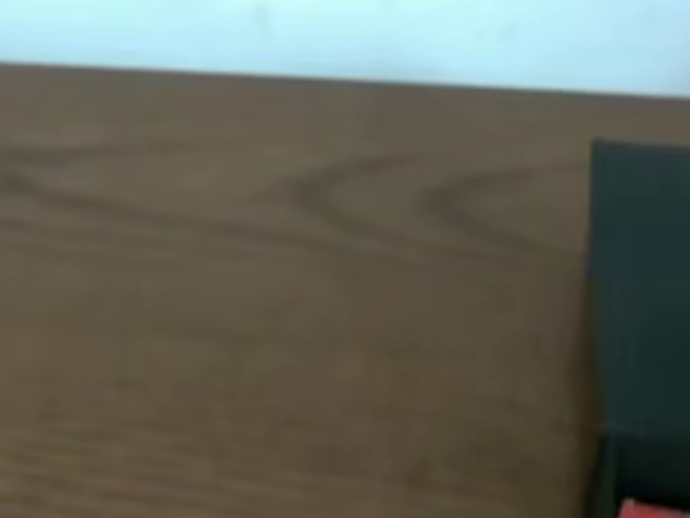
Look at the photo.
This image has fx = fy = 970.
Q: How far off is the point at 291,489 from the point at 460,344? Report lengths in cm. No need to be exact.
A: About 12 cm.
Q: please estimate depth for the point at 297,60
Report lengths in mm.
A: About 683 mm.
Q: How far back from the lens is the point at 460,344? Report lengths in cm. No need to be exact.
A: About 52 cm.
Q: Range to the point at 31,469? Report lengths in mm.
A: About 513 mm.
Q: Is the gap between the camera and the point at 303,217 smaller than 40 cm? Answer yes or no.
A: No.
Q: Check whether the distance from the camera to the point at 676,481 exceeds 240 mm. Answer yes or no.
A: Yes.
